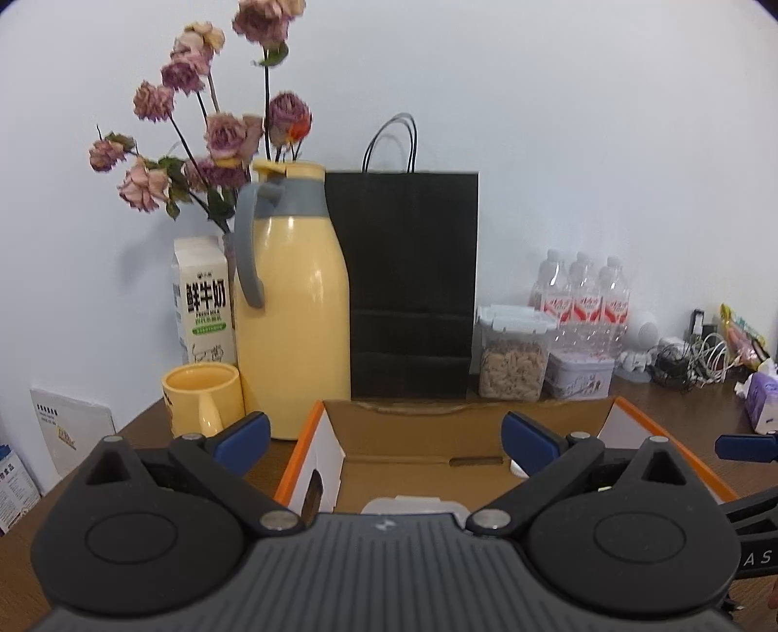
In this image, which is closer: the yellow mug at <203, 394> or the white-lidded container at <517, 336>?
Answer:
the yellow mug
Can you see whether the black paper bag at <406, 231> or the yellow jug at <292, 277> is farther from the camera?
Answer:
the black paper bag
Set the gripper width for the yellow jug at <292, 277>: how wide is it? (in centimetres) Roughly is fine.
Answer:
13 centimetres
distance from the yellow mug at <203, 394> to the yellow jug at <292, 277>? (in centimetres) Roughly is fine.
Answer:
15 centimetres
